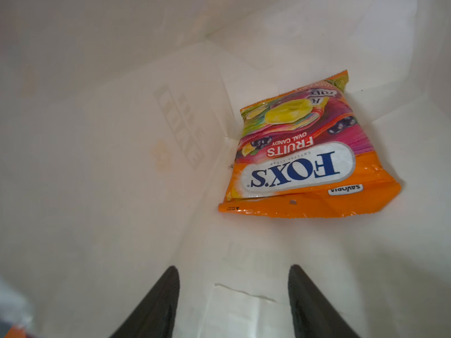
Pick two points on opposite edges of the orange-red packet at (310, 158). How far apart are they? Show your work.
True size ≈ 13.3 cm
Opposite edges: (227, 189), (368, 138)
Size in the image = √((368 − 227)² + (189 − 138)²) = 150 px
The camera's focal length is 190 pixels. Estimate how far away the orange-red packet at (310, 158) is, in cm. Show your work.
Depth = focal length × true size / size in the image = 190 × 13.3 / 150 = 16.8 cm
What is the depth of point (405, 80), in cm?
20.0
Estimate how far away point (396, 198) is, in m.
0.14
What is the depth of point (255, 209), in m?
0.17
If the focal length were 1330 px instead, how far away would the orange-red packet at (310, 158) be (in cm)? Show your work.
Depth = focal length × true size / size in the image = 1330 × 13.3 / 150 = 117.9 cm
